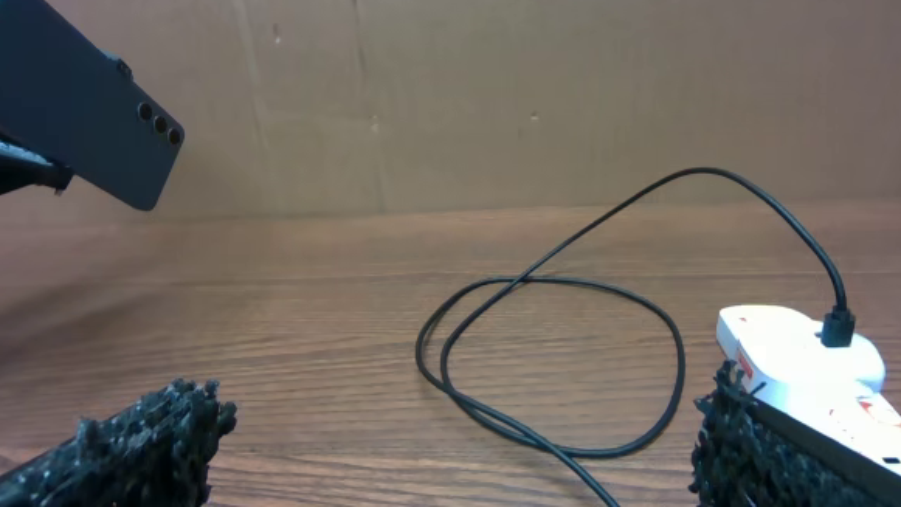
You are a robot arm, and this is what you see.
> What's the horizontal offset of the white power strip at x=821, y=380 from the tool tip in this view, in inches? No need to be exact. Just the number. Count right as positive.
+8
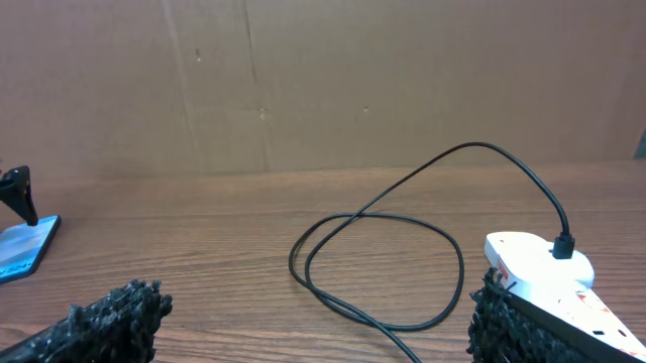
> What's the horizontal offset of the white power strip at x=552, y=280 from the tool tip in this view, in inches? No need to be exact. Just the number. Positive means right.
+8
